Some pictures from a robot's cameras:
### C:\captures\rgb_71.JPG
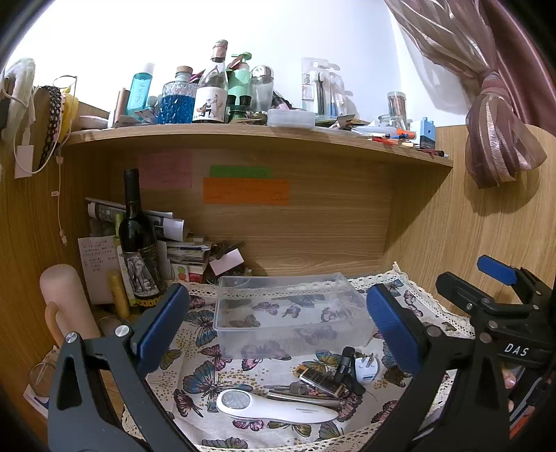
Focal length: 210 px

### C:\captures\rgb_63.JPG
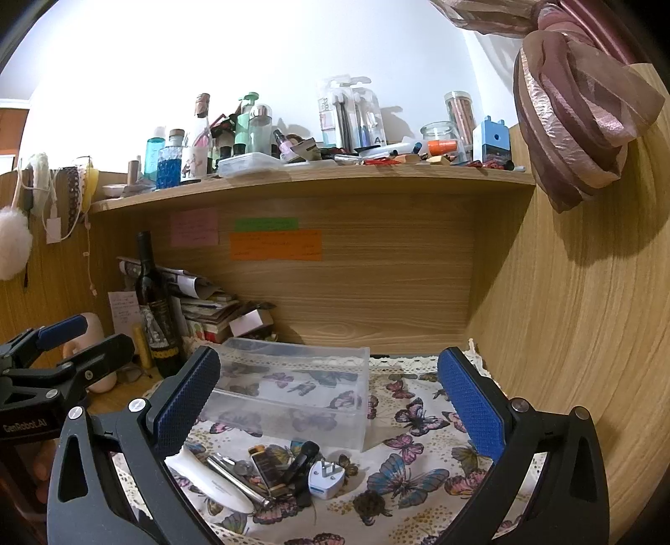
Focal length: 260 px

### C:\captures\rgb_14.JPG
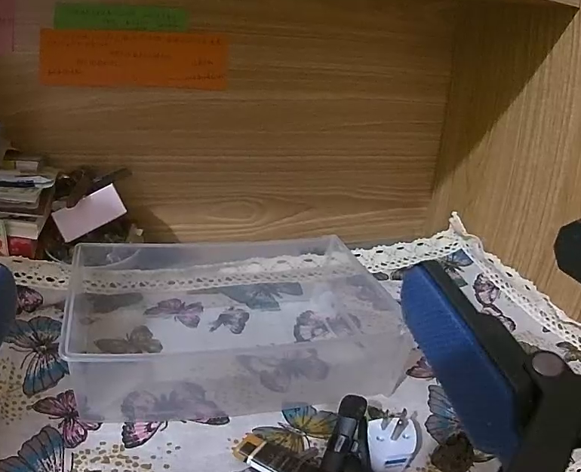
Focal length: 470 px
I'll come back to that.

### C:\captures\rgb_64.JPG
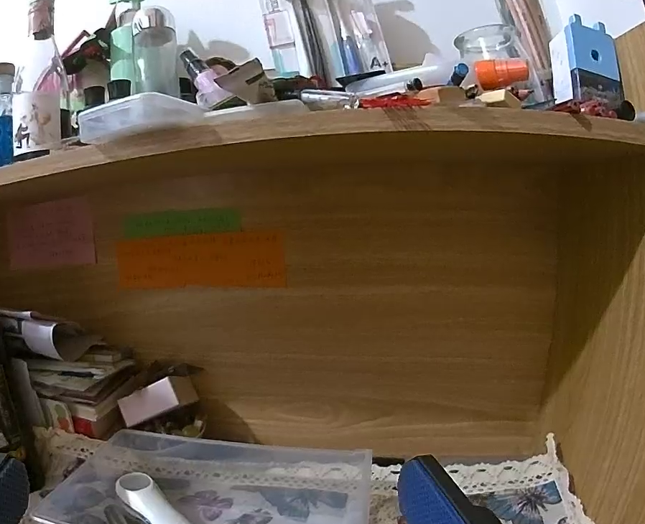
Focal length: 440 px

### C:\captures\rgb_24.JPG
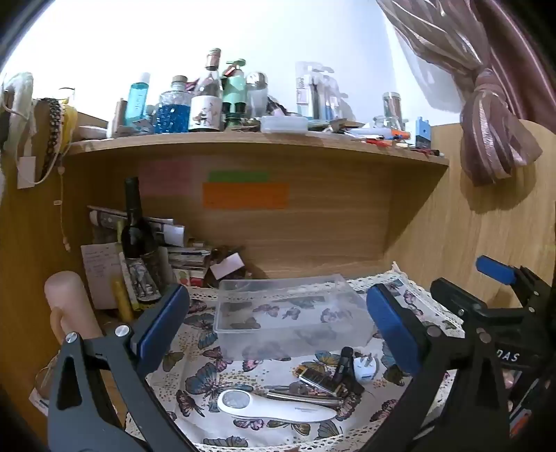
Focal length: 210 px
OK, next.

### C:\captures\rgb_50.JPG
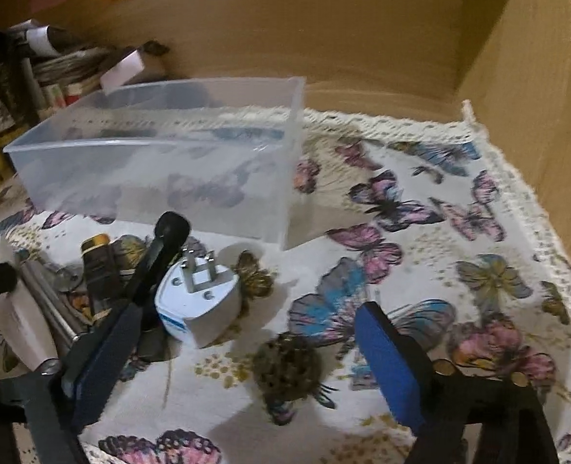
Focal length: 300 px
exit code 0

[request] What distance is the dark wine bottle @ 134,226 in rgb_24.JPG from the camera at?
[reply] 30.8 cm.
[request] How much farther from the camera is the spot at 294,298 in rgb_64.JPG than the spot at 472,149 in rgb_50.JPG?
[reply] 19.5 cm.
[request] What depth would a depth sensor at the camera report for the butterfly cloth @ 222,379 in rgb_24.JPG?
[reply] 24.9 cm.
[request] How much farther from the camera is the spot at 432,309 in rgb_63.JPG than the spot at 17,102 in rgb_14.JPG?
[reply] 9.8 cm.
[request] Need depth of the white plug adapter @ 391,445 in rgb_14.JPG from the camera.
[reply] 30.1 cm.
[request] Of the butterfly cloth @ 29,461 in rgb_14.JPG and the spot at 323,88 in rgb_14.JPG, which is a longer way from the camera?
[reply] The spot at 323,88 in rgb_14.JPG.
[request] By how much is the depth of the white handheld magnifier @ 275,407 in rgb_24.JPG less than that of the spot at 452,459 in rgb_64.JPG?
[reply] 25.3 cm.
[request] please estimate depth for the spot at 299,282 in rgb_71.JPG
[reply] 44.9 cm.
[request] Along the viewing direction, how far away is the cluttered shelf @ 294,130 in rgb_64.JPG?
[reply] 25.8 cm.
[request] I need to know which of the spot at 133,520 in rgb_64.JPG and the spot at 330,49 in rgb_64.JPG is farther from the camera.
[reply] The spot at 330,49 in rgb_64.JPG.
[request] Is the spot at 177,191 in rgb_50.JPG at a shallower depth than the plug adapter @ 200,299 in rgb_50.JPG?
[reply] No.
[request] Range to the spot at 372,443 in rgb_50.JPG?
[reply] 10.6 cm.
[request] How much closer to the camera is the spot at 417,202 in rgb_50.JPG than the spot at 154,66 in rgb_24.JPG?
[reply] 14.2 cm.
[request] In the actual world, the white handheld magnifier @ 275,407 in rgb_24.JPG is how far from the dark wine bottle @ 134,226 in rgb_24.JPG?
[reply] 35.5 cm.
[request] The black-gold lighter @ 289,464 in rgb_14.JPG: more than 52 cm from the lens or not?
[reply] No.
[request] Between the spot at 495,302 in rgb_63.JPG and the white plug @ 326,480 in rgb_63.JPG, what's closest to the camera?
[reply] The white plug @ 326,480 in rgb_63.JPG.
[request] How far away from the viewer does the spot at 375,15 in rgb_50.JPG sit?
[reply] 31.2 cm.
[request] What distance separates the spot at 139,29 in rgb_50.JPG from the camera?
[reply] 33.9 cm.
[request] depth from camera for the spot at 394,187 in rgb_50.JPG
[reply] 26.0 cm.
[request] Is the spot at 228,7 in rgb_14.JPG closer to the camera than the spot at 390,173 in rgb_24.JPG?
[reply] Yes.
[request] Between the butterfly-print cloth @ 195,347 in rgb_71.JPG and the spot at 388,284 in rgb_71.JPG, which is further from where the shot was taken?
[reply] The spot at 388,284 in rgb_71.JPG.
